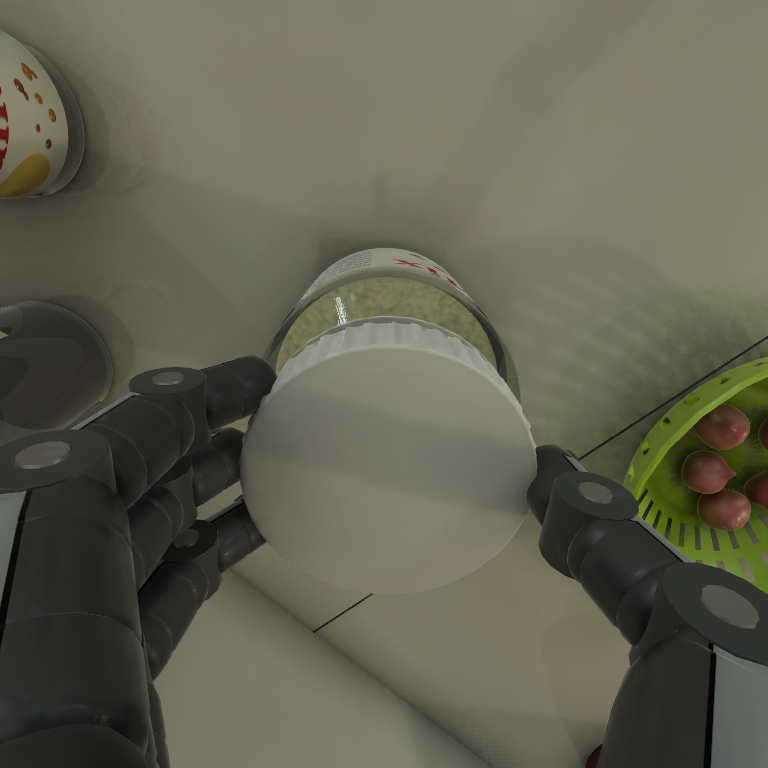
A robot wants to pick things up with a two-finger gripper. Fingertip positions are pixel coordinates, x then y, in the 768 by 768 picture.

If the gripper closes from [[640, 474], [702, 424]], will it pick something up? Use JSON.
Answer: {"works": false, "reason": "slips"}

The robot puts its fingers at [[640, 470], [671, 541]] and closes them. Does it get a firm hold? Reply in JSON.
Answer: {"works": false, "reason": "misses"}

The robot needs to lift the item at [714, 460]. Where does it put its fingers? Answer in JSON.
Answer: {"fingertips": [[663, 486], [725, 437]]}

